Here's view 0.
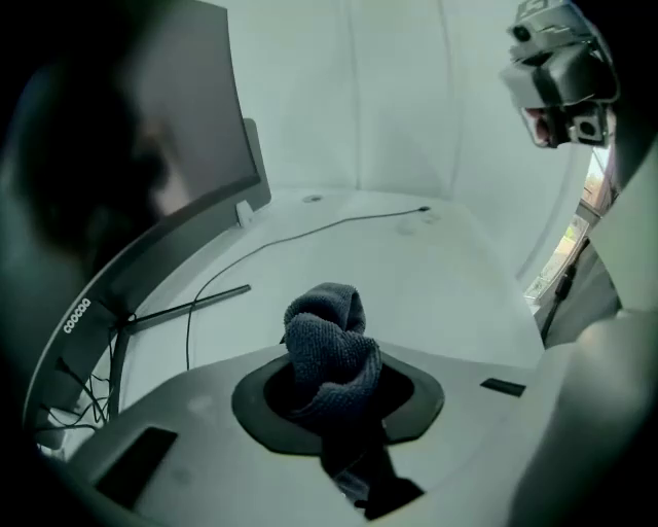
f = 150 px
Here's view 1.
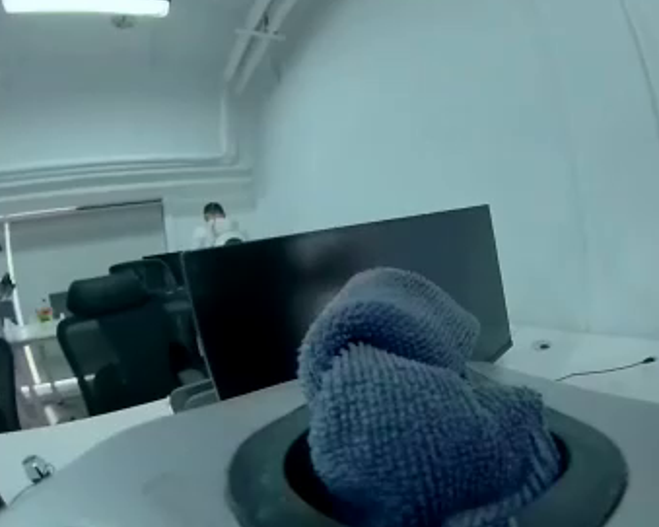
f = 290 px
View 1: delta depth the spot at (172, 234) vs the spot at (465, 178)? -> The gap is 184.1 centimeters.
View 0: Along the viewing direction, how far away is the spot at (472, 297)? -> Close to 16.3 centimeters.
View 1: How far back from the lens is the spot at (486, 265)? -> Its depth is about 59.4 centimeters.
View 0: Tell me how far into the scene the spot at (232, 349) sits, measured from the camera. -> About 13.4 centimeters.
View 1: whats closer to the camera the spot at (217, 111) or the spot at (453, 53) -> The spot at (453, 53), I think.
